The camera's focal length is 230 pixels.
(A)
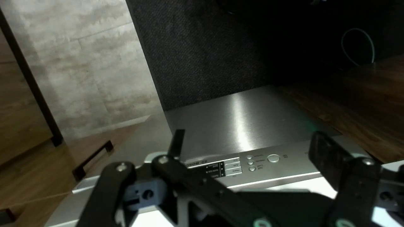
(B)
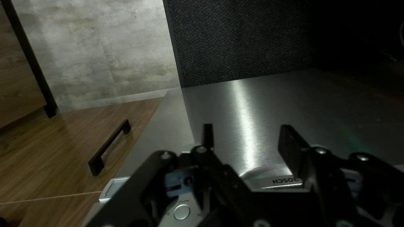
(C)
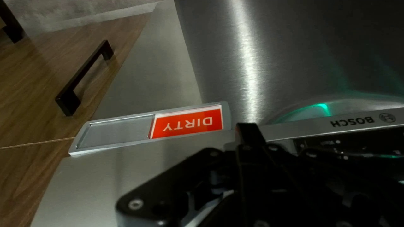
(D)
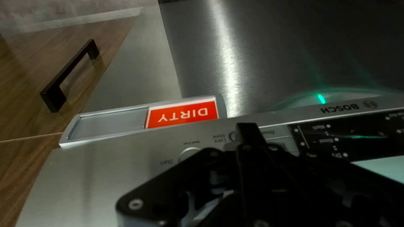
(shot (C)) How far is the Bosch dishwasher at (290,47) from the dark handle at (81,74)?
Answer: about 35 cm
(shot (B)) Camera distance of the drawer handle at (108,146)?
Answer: about 53 cm
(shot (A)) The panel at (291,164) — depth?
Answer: about 38 cm
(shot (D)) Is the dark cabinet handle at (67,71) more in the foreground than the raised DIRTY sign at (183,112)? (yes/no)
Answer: no
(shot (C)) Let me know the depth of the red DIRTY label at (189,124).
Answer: about 25 cm
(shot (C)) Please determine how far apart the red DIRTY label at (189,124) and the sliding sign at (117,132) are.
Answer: about 8 cm
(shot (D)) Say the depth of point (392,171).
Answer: about 17 cm
